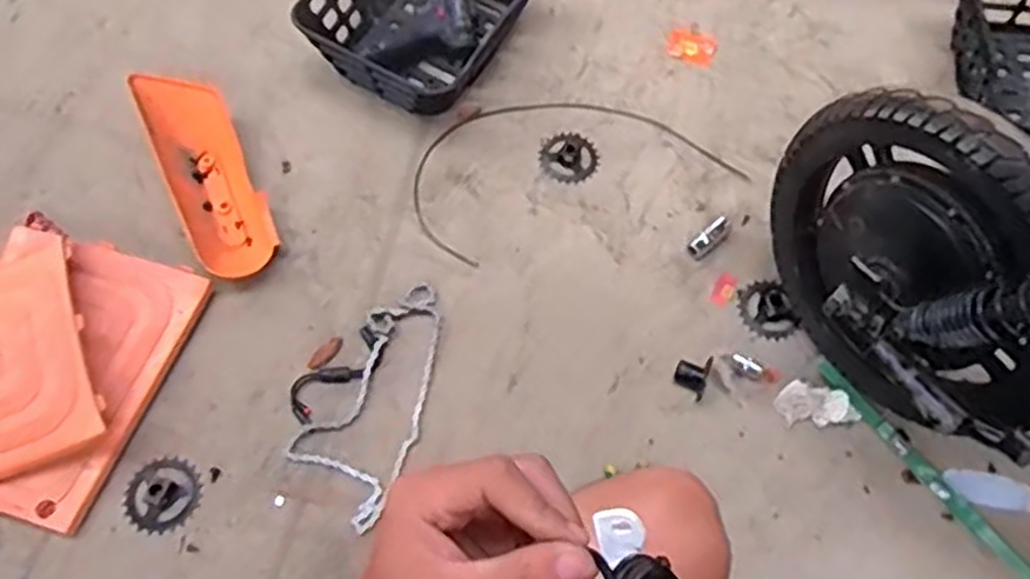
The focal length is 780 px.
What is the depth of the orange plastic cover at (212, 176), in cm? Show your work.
Opposite edges: (168, 77), (249, 276)
True size ≈ 29.2 cm
Size in the image = √((249 − 168)² + (276 − 77)²) = 215 px
Distance from the camera = focal length × true size ÷ size in the image = 780 × 29.2 ÷ 215 = 105.9 cm
